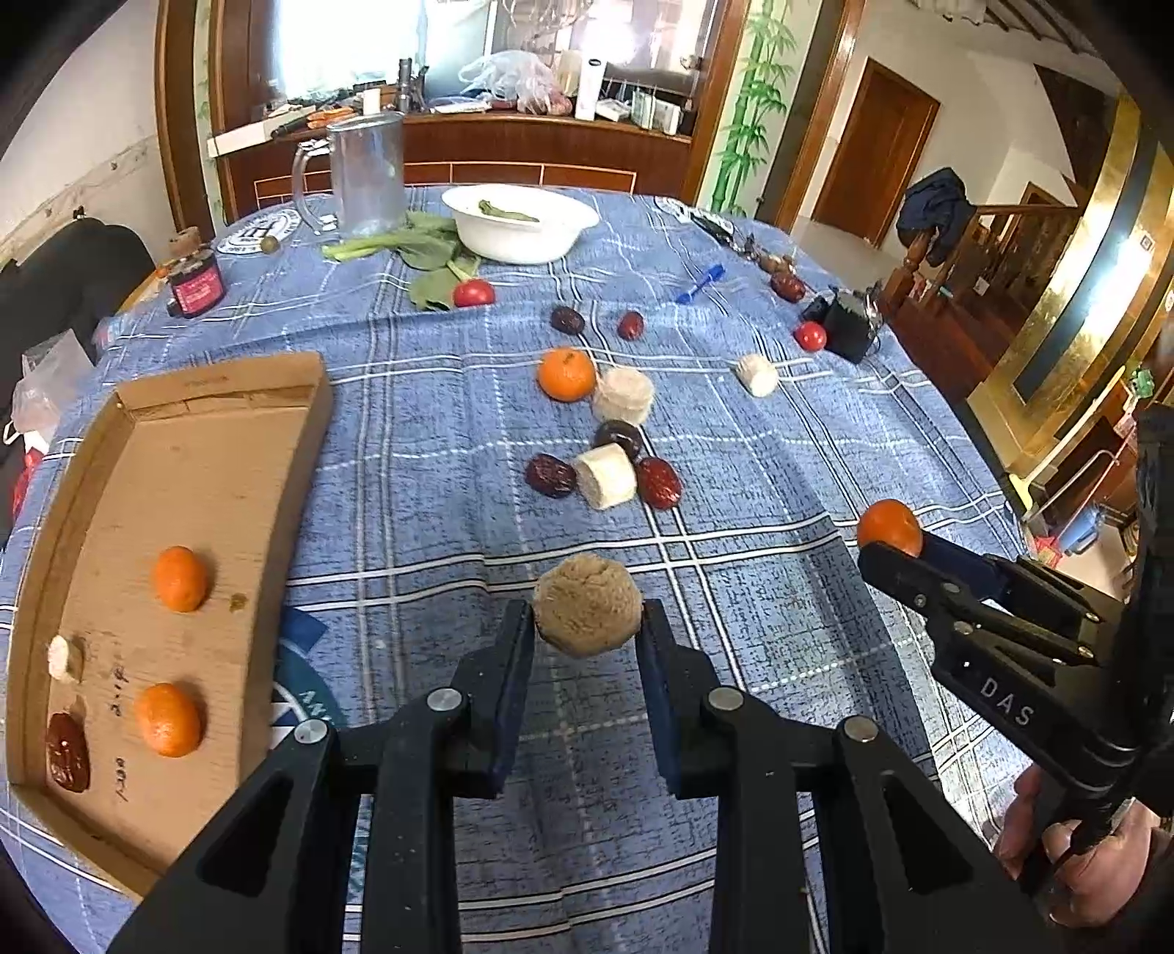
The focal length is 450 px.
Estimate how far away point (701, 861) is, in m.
0.136
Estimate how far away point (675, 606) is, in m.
0.210
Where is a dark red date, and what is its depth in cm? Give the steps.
Pixel: (548, 475)
Opposite edges: (527, 465), (575, 489)
Span in pixels = √((575 - 527)² + (489 - 465)²) = 54 px
Real span ≈ 2.8 cm
Depth = focal length × real span / span in pixels = 450 × 2.8 / 54 = 23.3 cm
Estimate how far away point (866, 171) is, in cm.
293.3
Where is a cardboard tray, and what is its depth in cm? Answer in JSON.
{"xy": [202, 459], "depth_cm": 21.0}
